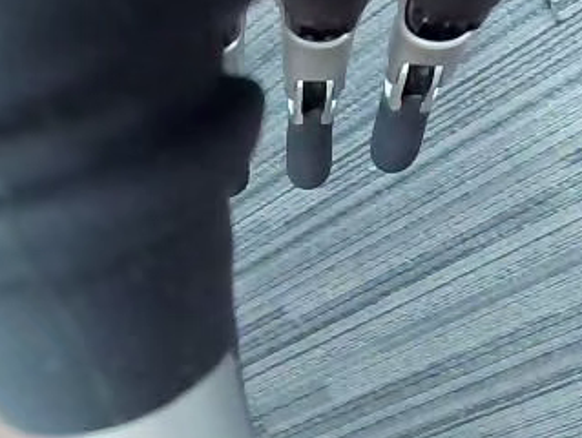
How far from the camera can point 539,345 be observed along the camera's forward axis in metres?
0.549

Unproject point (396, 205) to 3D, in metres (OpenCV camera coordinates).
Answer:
(0.110, -0.012, 0.606)

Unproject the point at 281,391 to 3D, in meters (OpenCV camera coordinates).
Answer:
(-0.011, 0.203, 0.633)

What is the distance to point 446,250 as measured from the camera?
0.585 m

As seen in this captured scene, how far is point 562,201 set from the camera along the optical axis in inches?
21.84

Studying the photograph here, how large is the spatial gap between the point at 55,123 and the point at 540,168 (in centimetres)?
58.0

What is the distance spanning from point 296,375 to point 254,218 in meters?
0.192

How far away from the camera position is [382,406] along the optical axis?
0.593 m

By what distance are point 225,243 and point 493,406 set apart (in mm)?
571

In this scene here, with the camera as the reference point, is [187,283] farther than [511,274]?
No

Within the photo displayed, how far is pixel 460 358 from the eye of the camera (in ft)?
1.873

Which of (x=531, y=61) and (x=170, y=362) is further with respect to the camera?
(x=531, y=61)

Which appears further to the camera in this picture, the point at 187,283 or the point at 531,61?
the point at 531,61

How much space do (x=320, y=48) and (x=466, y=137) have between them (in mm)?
468

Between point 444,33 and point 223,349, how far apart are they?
105 millimetres

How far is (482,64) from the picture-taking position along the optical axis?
1.933 ft

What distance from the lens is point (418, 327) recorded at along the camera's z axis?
587 mm

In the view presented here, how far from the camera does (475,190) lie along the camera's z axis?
581mm

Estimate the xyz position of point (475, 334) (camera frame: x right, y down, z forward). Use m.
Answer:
(0.185, 0.119, 0.568)

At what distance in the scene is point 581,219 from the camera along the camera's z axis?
0.548 metres
